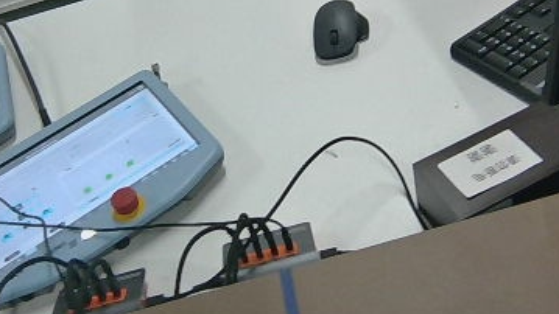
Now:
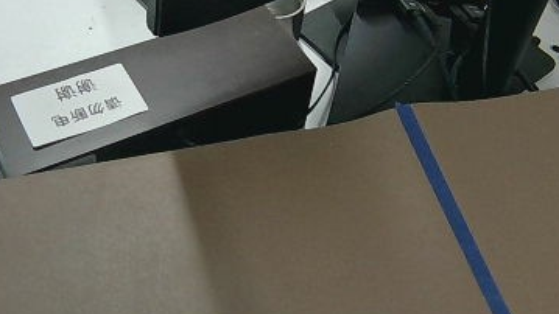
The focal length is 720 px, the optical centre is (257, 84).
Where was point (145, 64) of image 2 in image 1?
[529, 127]
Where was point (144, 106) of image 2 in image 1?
[538, 159]
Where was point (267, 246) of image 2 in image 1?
out of view
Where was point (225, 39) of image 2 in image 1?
out of view
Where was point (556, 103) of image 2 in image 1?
out of view
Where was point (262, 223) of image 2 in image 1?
out of view
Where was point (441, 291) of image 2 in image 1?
out of view
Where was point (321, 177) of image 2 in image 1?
out of view
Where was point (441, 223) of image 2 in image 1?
out of view
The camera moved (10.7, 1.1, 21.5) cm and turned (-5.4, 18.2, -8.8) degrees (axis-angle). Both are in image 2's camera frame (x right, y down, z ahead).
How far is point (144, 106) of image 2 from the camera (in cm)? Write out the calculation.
In image 1: (538, 159)
Lens distortion: small
Corrected for the turn = (538, 159) rotated by (5.4, -18.2, 8.8) degrees = (287, 110)
Disparity in x = 287 - 144 = 143 px
Pixels from centre = 287 - 257 = 30 px
Depth = (focal length · move right - pixels from centre · move ahead) / disparity = (720 · 10.7 - 30 · 21.5) / 143 = (7704 - 645) / 143 = 7059 / 143 = 49.4 cm
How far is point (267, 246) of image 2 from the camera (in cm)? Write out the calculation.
In image 1: out of view, so can't triangulate
Depth ≈ 38.6 cm
